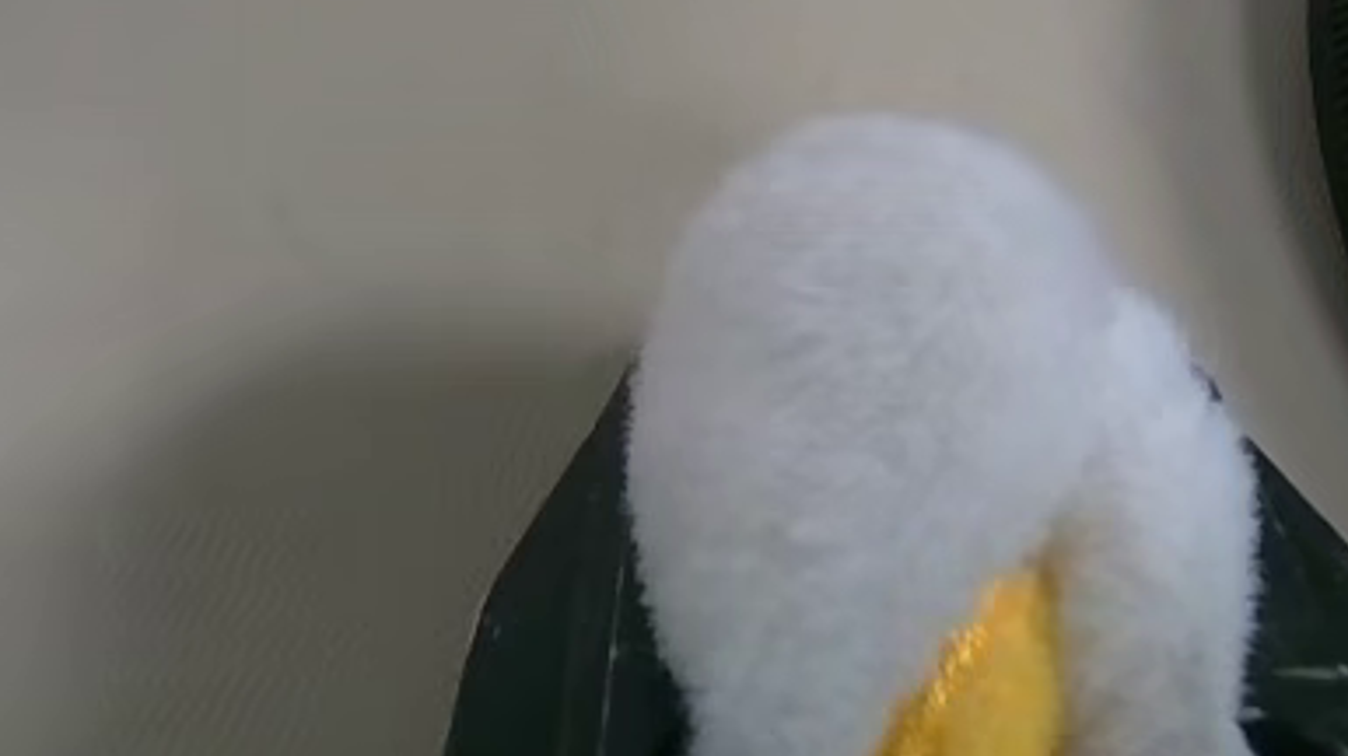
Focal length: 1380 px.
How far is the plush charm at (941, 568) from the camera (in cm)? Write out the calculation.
Physical size ≈ 3.1 cm
Edges: (651, 603), (1256, 531)
Size in the image = √((1256 − 651)² + (603 − 531)²) = 609 px
Depth = focal length × physical size / size in the image = 1380 × 3.1 / 609 = 7.0 cm
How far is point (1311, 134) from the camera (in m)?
0.14
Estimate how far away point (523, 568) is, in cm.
7.0
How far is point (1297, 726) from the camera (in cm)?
6.3
